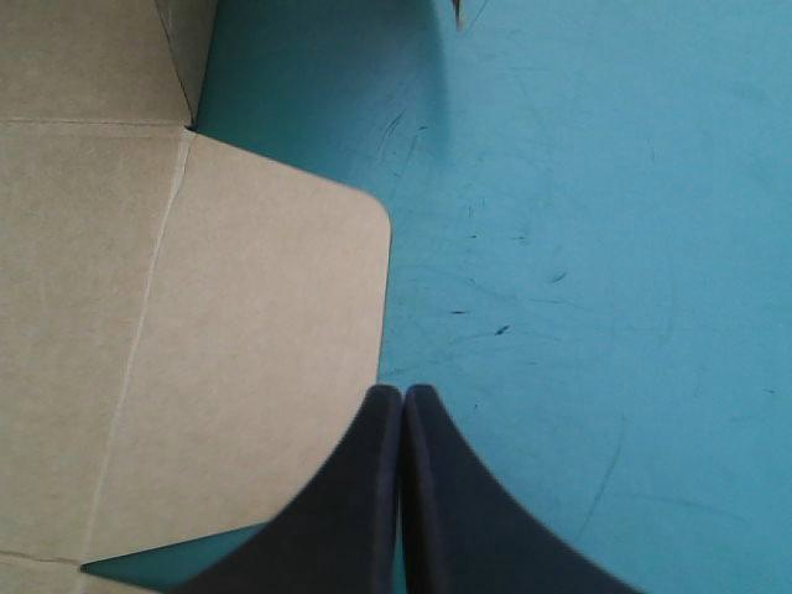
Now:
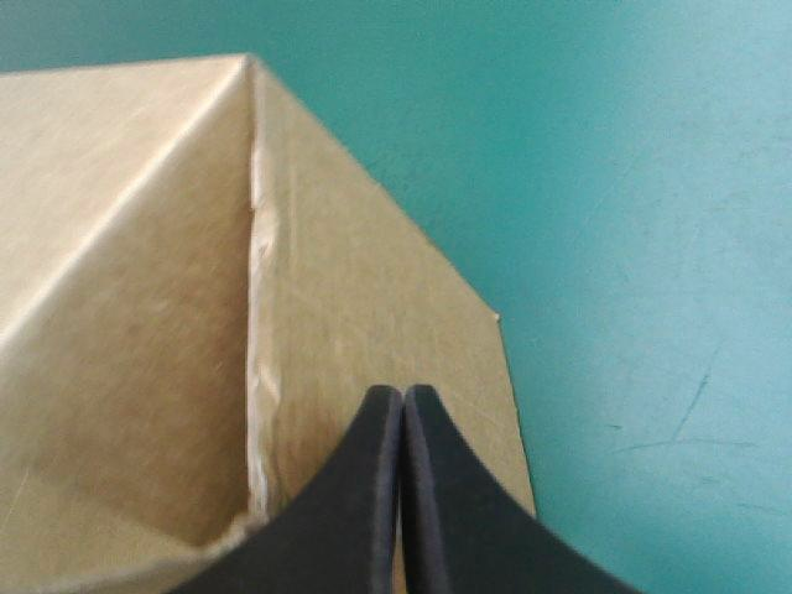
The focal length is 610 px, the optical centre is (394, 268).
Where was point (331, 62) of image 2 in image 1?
out of view
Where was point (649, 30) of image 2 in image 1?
out of view
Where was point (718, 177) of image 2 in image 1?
out of view
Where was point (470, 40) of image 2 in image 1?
out of view
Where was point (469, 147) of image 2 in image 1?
out of view
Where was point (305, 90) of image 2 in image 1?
out of view
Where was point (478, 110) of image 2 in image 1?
out of view
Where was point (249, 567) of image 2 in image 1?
on the gripper
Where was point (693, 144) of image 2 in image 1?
out of view
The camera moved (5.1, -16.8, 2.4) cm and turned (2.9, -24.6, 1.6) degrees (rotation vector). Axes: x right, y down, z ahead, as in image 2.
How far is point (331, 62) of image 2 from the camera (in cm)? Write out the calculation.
Match in image 1: out of view, so can't triangulate
Depth ~ 39.7 cm
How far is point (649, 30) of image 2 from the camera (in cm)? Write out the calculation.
Match in image 1: out of view, so can't triangulate
Depth ~ 30.2 cm
